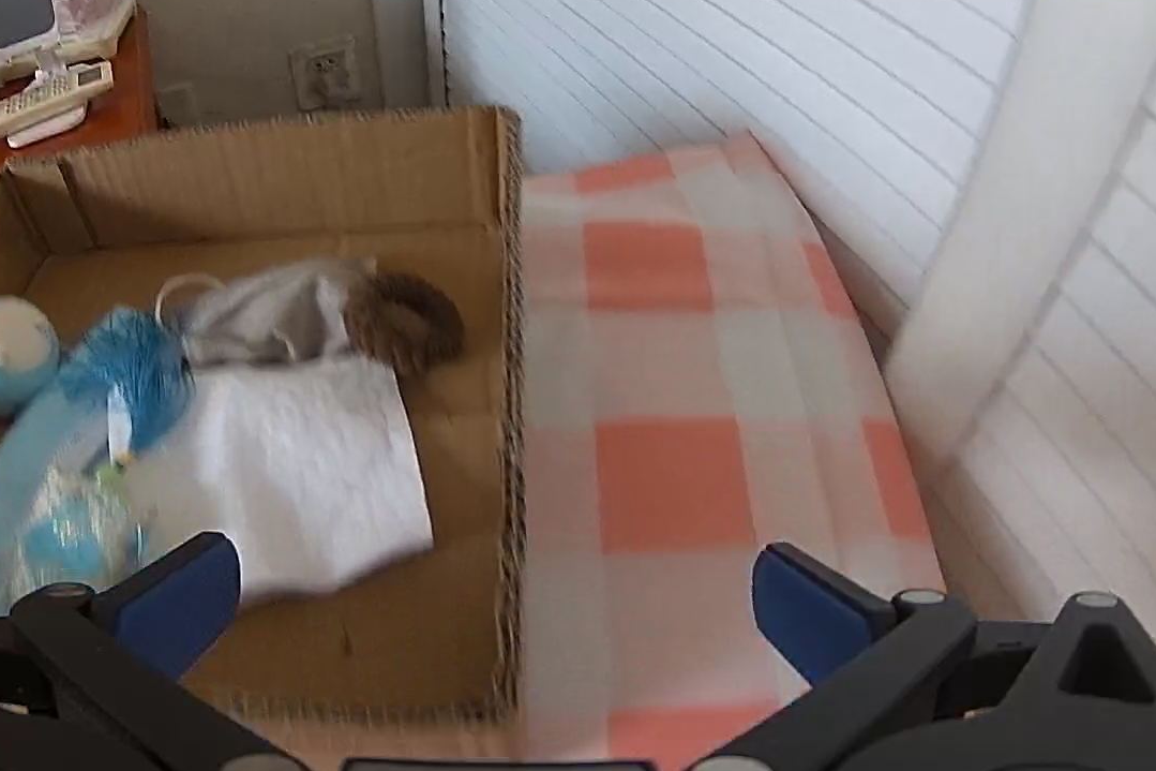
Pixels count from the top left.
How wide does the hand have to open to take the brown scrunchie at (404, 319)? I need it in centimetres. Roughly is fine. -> 4 centimetres
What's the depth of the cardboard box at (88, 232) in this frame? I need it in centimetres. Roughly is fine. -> Close to 36 centimetres.
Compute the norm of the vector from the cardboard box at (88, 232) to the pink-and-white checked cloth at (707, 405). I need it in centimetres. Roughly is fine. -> Just about 30 centimetres.
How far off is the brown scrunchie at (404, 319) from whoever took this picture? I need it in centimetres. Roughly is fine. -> It's 29 centimetres away.
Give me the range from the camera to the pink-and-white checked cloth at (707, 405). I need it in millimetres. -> 308 millimetres.
